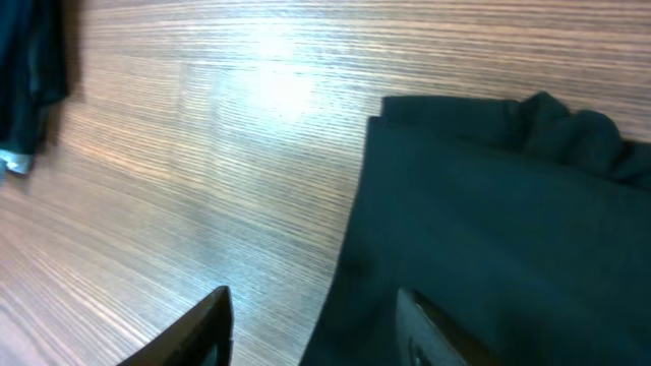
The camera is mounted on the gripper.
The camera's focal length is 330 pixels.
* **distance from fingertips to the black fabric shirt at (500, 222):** 11 centimeters
